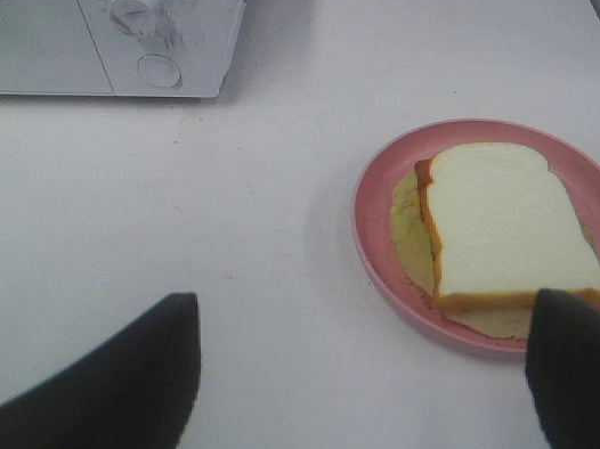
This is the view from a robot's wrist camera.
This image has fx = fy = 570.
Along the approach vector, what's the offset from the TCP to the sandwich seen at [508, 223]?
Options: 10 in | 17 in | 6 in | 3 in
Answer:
10 in
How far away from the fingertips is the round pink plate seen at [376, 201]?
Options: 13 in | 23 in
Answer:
13 in
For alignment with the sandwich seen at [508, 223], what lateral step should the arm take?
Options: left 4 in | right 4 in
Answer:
right 4 in
